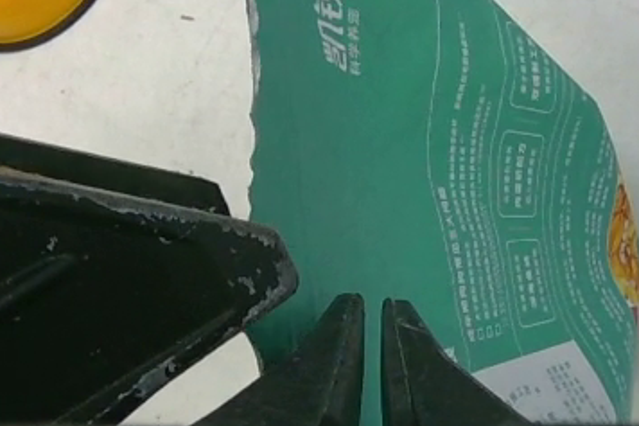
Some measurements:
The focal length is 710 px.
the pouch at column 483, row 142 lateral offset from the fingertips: right 0.031 meters
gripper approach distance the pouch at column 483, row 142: 0.068 meters
